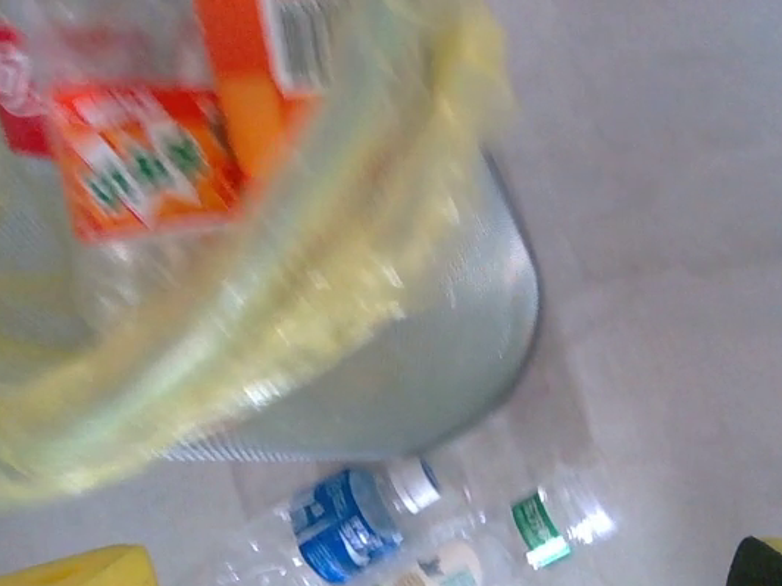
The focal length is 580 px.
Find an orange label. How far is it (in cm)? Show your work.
Pixel: (147, 165)
Endpoints: (60, 168), (226, 145)
Size in the image = √((226 - 60)² + (168 - 145)²) = 168 px
Actual size ≈ 4.7 cm
Depth = focal length × actual size / size in the image = 580 × 4.7 / 168 = 16.2 cm
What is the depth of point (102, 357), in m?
0.140
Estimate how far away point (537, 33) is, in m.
0.446
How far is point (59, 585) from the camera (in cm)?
7.5
